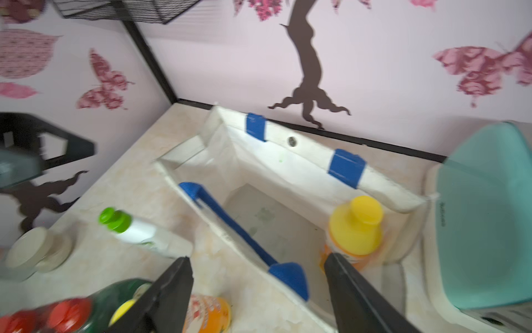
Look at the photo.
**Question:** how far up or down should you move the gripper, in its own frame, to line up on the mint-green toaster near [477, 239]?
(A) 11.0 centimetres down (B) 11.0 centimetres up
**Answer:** A

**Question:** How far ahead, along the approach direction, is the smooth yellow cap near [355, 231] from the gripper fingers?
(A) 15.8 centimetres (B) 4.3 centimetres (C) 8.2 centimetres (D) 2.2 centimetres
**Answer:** C

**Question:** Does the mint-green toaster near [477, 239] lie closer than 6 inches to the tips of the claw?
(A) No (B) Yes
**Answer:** A

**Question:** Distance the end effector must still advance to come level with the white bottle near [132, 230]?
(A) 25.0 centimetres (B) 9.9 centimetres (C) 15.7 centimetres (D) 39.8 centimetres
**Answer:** C

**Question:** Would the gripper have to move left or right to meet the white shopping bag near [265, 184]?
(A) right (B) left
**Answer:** A

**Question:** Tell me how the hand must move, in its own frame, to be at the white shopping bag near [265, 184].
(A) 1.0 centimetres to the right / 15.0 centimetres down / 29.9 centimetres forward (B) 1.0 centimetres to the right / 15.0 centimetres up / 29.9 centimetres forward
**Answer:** A

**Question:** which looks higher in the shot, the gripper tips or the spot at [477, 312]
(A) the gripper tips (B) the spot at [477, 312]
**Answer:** A

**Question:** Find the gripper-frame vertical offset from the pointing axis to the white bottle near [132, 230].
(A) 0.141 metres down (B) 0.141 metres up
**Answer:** A

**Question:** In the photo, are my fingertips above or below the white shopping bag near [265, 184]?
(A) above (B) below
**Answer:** B

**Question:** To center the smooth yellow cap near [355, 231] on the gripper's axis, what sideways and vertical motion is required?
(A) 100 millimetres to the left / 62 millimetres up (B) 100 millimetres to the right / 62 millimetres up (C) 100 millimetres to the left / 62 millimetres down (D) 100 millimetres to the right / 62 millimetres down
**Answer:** D

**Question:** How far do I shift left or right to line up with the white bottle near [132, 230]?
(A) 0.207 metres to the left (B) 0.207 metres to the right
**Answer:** A

